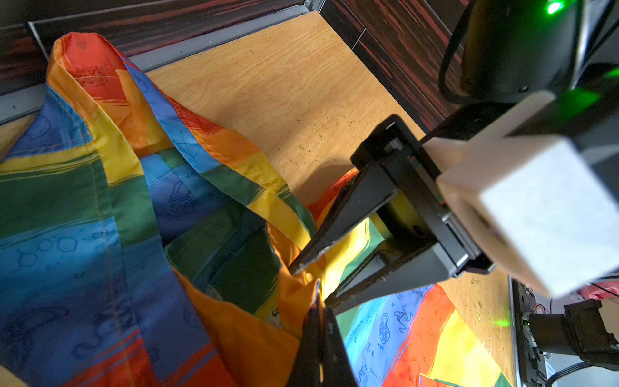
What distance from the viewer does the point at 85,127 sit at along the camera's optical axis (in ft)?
0.555

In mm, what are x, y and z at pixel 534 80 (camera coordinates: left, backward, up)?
(-116, -112, 54)

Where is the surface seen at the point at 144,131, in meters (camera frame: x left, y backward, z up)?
(0.156, -0.201, 0.054)

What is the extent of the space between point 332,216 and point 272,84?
0.284 m

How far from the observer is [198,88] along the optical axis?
0.886 ft

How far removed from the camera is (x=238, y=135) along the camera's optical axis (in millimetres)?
248

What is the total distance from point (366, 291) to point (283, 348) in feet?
0.221

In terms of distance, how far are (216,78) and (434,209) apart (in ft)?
0.986

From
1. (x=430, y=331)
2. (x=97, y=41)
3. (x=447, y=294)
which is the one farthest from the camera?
(x=447, y=294)

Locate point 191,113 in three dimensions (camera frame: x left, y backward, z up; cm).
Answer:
(13.5, -24.3, 8.4)

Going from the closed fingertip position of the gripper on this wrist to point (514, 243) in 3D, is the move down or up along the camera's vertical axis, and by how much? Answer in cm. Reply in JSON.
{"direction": "up", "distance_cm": 3.8}

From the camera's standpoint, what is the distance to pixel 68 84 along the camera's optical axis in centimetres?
16.7

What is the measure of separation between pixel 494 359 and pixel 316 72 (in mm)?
580

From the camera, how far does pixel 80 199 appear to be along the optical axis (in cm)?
15.0

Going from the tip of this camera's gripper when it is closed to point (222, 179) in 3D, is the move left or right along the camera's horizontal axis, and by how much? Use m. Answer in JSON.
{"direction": "left", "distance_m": 0.084}

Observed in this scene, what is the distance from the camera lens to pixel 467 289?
41.2 centimetres

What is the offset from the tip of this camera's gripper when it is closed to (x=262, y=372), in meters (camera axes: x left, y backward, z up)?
(0.030, -0.035, -0.051)

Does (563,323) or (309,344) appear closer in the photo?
(309,344)

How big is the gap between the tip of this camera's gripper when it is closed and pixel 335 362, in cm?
3.4

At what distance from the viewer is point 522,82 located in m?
0.114

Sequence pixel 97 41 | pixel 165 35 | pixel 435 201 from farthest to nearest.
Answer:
1. pixel 165 35
2. pixel 97 41
3. pixel 435 201

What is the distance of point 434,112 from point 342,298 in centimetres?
57.7

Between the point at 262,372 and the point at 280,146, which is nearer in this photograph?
the point at 262,372

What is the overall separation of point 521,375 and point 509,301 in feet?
0.438

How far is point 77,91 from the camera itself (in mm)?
169

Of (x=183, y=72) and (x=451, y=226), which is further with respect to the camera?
(x=183, y=72)

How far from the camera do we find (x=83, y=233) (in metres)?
0.141
